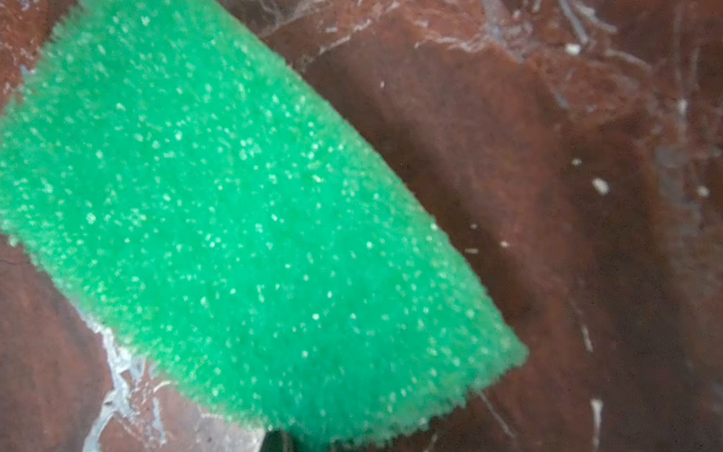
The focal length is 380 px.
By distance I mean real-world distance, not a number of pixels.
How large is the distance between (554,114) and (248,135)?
0.073 m

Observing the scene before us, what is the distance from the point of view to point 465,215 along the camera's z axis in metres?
0.101

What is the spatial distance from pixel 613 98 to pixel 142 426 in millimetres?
151

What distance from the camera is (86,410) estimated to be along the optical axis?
0.111m

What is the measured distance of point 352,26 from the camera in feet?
0.325

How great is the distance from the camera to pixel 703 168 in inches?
3.85

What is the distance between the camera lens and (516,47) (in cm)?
9.8

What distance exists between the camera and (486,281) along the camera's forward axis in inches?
4.01

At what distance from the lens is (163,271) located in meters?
0.079

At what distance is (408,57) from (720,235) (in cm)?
7.9

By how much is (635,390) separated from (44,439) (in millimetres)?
168

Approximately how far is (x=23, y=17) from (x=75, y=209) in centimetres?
7.6

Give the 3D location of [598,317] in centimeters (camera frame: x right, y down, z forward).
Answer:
(5.5, 2.0, 10.1)

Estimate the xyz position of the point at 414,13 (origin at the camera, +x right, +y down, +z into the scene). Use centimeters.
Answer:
(1.3, -5.1, 9.8)

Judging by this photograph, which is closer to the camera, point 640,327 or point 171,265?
point 171,265

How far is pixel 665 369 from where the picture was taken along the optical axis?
0.101 metres

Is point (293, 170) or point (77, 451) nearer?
point (293, 170)

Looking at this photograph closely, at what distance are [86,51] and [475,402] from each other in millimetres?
123

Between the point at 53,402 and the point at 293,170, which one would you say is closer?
the point at 293,170

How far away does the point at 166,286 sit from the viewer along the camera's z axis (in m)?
0.079

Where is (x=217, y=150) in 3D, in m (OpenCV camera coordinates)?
(-0.031, -0.015, 0.077)
